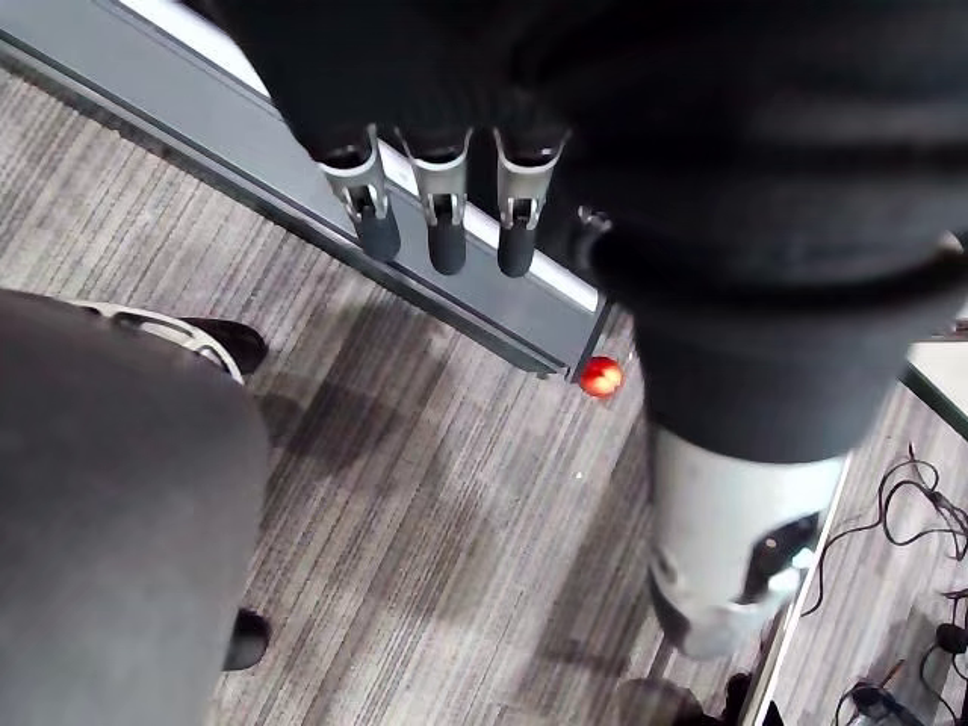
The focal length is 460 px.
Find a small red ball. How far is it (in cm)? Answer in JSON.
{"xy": [601, 377], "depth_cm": 62.4}
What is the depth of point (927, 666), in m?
0.957
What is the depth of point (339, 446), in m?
0.567
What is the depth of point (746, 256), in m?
0.057
